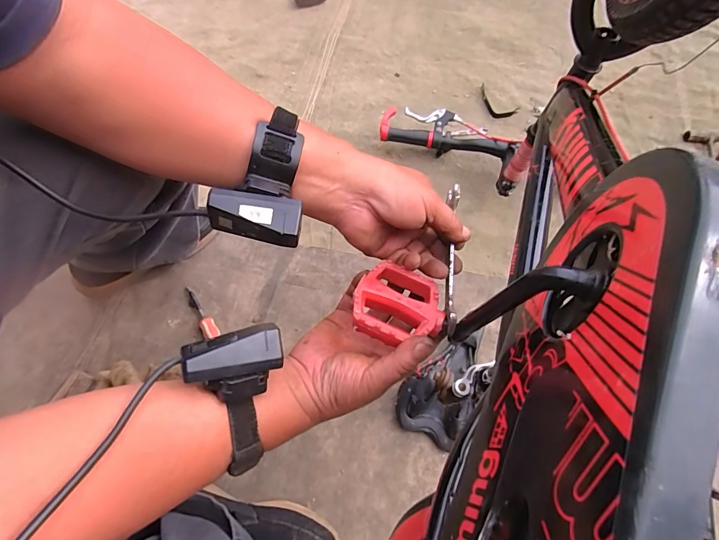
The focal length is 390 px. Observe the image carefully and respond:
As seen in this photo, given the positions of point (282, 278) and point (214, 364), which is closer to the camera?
point (214, 364)

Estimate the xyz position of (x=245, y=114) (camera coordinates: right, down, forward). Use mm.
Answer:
(-84, -114, 283)

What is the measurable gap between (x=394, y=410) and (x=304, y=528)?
213 millimetres

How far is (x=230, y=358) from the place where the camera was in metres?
0.28

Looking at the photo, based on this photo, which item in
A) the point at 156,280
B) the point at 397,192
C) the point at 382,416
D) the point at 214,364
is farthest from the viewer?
the point at 156,280

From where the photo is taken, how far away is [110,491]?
0.22 meters

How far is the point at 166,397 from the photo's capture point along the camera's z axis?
0.872ft

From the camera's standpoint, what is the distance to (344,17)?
1.02m

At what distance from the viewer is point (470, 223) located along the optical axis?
31.14 inches

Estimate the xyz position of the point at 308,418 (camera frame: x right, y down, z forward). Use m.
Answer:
(-0.042, 0.122, 0.319)

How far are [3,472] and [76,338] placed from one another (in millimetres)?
567

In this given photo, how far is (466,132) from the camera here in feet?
2.88

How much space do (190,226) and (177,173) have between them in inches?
12.82

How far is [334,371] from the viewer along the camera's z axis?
0.32m

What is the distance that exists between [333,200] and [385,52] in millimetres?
816

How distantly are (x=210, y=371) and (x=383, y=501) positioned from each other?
0.46m

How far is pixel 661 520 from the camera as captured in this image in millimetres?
122

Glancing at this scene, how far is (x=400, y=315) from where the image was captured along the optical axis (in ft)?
1.11

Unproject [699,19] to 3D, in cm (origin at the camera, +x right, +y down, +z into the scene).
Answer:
(27.1, -20.0, 30.8)

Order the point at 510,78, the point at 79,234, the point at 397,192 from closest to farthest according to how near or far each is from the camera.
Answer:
the point at 397,192, the point at 79,234, the point at 510,78

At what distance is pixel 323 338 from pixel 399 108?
714mm

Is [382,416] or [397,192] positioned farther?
[382,416]

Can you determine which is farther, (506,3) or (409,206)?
(506,3)
